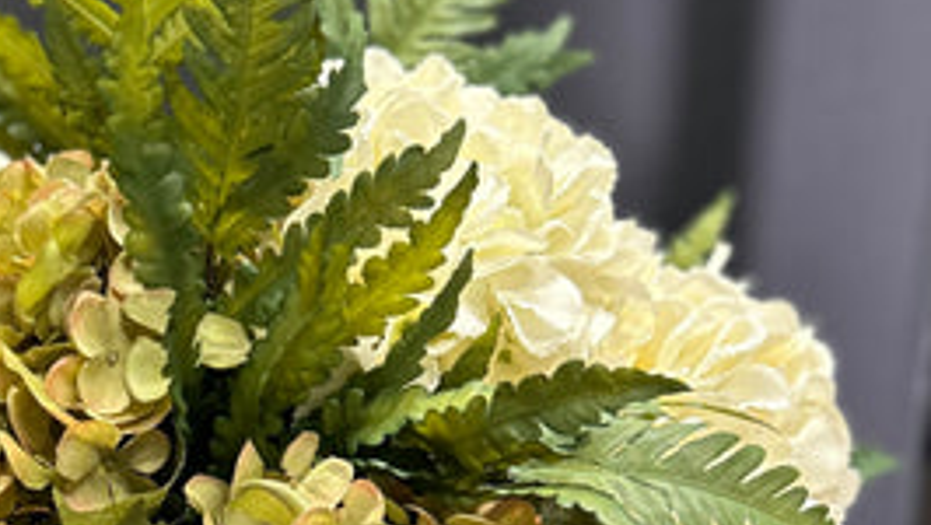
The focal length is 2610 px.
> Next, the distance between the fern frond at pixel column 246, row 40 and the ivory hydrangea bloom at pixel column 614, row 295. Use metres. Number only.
0.145
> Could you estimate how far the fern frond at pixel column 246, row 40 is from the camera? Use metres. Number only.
0.774
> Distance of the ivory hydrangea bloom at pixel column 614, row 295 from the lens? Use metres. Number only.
0.821
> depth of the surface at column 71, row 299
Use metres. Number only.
0.818
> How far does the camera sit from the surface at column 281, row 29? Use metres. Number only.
0.772
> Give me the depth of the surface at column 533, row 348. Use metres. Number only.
0.807
